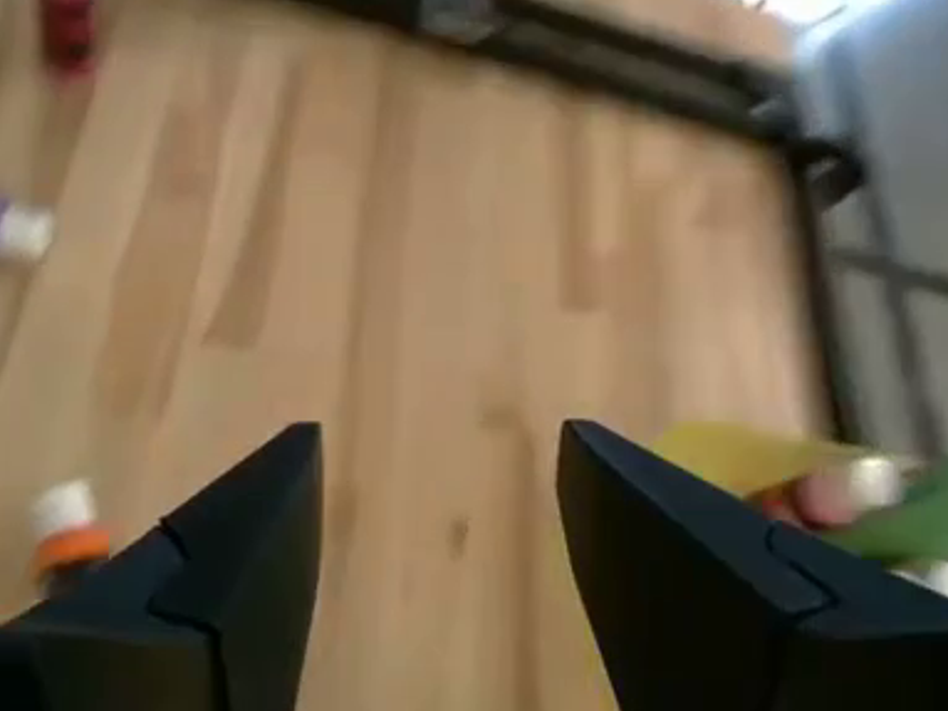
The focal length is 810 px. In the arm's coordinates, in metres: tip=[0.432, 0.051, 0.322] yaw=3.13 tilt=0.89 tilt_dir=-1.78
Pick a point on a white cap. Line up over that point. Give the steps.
White cap: at (65, 509)
Where the gripper would land: (243, 684)
Error right in the image ≈ -0.092 m
Error up in the image ≈ 0.070 m
Image right, in the arm's axes = (cos(yaw), sin(yaw)) = (cos(3.13), sin(3.13)) = (-1.000, 0.012)
Image up, in the arm's axes = (-sin(yaw), cos(yaw)) = (-0.012, -1.000)
Move = error right × image right + error up × image up = -0.092 × (-1.000, 0.012) + 0.070 × (-0.012, -1.000) = (0.091, -0.071) m
Target = tip + move = (0.432, 0.051) + (0.091, -0.071) = (0.523, -0.020) m
Length of the move = √(0.091² + (-0.071)²) = 0.115 m
Lined up to begin with (within 0.02 m)? 0.115 ≥ 0.02, so no
